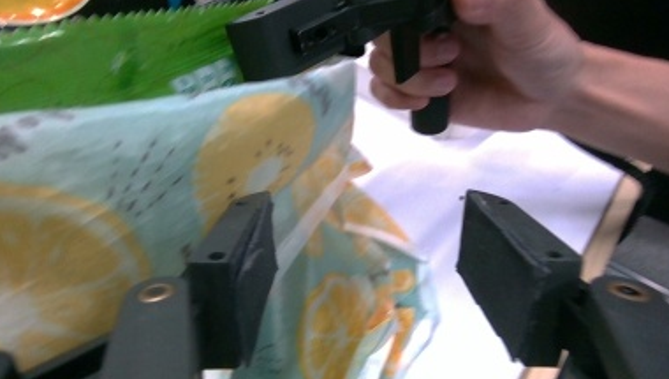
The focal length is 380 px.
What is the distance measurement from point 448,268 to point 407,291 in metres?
0.04

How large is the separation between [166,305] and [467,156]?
1.085 feet

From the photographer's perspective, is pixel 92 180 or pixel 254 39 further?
pixel 254 39

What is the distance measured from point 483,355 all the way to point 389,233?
87 mm

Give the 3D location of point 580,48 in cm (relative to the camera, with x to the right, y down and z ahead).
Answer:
(12.7, -7.3, 19.9)

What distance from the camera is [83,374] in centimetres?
6.2

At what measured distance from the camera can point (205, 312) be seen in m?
0.07

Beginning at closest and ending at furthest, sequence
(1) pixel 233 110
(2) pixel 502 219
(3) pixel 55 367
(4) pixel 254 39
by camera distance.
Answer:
(3) pixel 55 367
(2) pixel 502 219
(1) pixel 233 110
(4) pixel 254 39

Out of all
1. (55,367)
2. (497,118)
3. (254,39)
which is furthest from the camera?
(497,118)

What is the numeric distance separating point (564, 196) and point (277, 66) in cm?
28.7

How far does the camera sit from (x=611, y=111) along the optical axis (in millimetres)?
223

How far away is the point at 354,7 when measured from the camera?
0.477 ft

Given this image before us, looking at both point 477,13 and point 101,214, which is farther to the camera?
point 477,13

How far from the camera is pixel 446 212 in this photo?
285 millimetres

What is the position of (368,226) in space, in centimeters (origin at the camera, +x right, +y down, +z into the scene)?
(2.2, 2.4, 24.3)

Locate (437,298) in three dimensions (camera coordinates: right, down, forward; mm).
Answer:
(60, 63, 221)

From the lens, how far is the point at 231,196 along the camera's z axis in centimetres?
9.7

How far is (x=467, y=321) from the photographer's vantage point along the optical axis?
0.692ft

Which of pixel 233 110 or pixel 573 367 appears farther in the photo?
pixel 233 110

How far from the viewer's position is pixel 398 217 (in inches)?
10.75

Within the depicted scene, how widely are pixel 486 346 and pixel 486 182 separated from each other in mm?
159

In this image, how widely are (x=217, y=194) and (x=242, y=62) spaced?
6.5 cm

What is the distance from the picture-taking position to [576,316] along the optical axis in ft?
0.21
